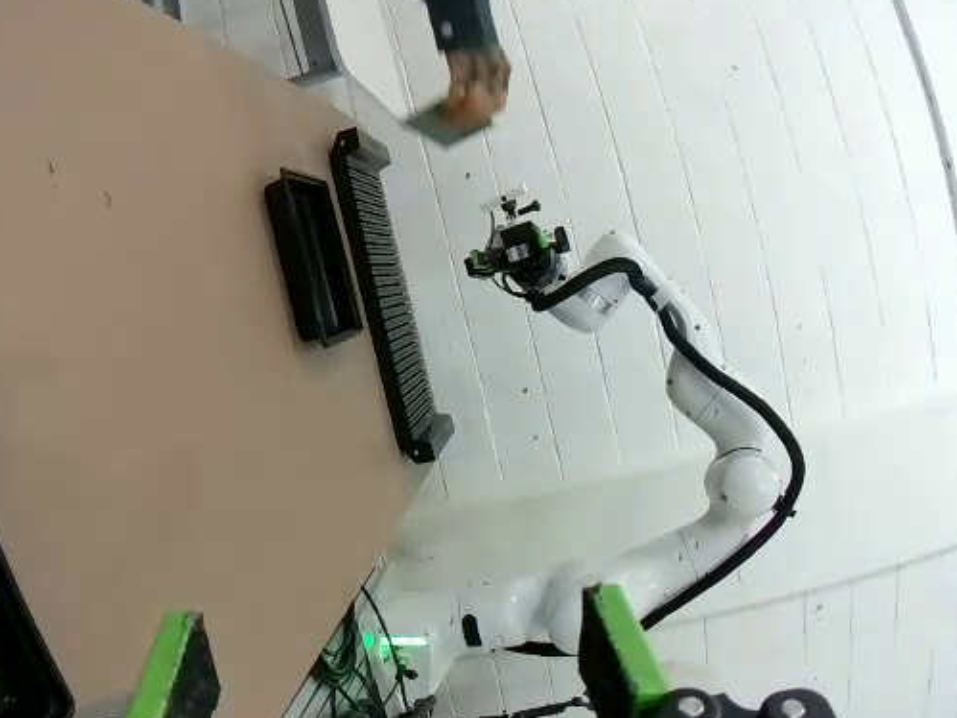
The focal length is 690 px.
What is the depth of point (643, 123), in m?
1.935
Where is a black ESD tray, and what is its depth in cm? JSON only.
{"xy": [288, 191], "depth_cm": 65.5}
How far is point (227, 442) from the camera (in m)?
0.520
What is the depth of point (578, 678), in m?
2.220
